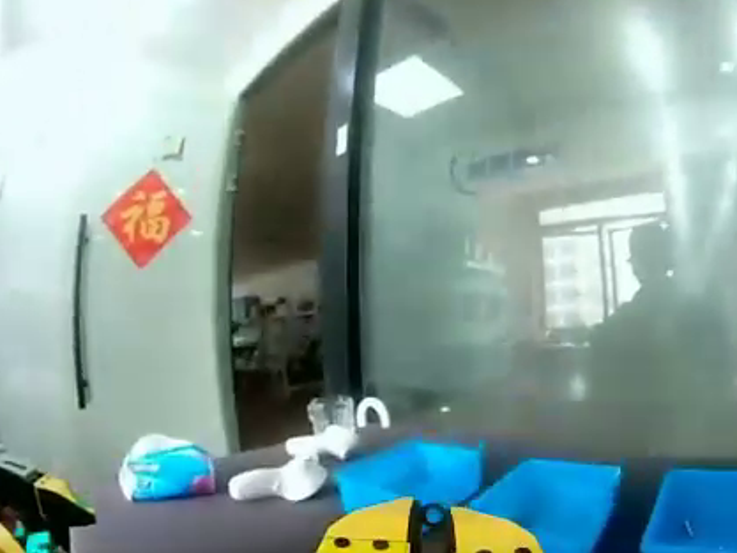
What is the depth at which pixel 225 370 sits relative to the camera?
159.0 centimetres

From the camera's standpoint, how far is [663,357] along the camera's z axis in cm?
42.7

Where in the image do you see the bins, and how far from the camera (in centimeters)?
[409, 472], 46.5 centimeters

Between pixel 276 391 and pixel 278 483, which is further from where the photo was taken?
pixel 276 391

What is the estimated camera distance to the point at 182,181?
1568mm

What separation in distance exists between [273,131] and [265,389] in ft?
3.565

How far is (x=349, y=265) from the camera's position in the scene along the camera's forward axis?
3.004ft

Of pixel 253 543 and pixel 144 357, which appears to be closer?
pixel 253 543

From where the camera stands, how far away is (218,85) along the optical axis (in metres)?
1.688

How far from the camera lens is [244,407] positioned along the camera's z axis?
160.3 cm

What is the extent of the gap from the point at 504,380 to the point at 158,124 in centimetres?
181.8

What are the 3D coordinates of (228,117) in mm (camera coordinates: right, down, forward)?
(-742, -823, 1718)

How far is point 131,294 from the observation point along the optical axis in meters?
1.395

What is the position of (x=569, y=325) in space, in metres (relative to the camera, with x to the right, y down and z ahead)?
(0.330, 0.076, 0.551)

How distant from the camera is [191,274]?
5.140 ft

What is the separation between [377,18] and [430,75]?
41.6 centimetres

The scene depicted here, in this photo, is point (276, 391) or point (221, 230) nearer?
point (276, 391)

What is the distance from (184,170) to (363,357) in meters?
1.307
